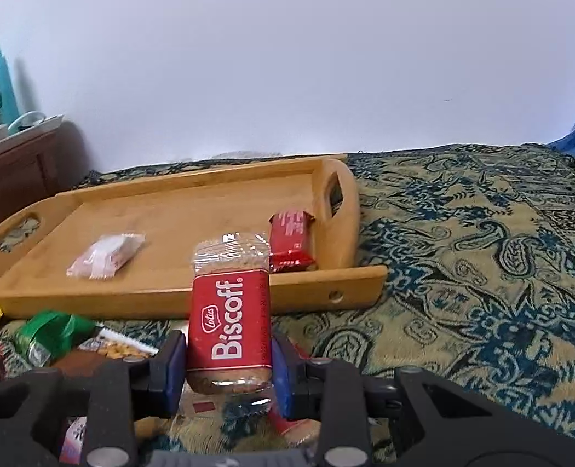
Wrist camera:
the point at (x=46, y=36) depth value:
24.8 inches
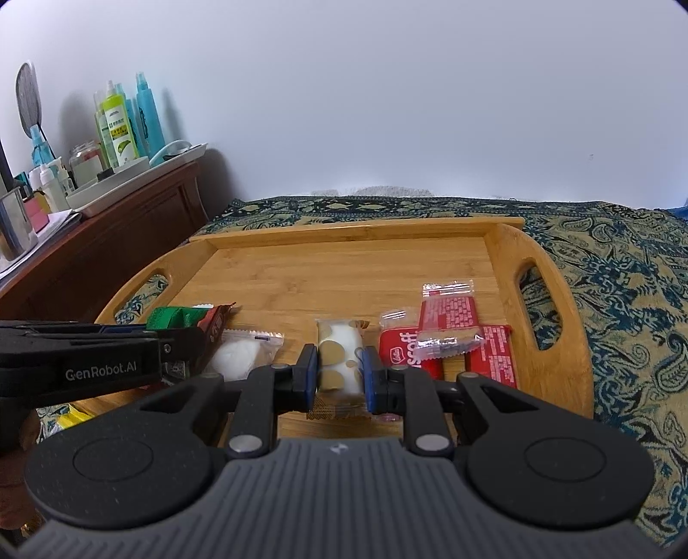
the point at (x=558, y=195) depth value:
16.7 inches
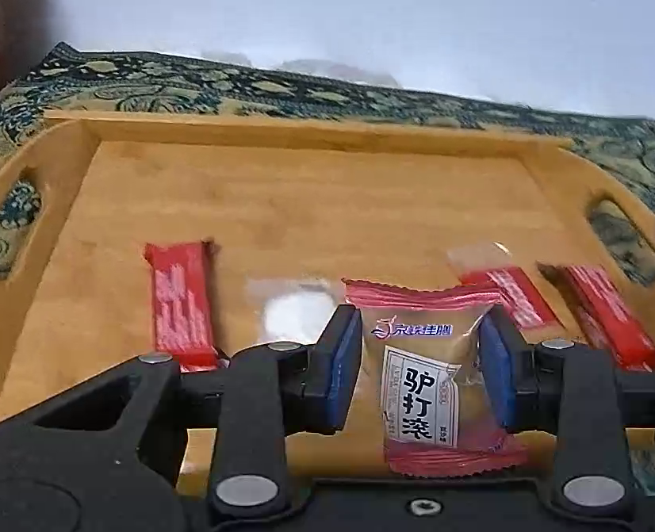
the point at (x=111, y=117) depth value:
14.5 inches
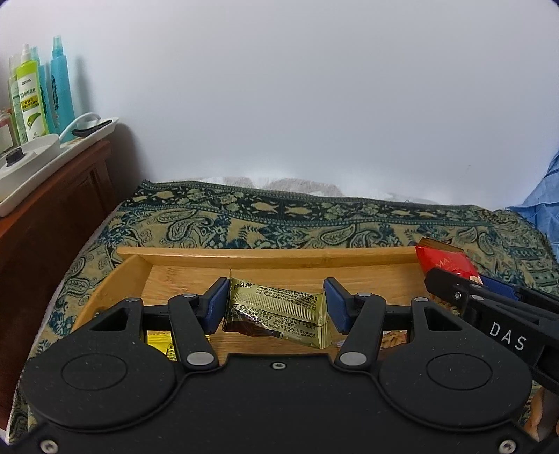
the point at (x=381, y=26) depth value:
11.6 inches
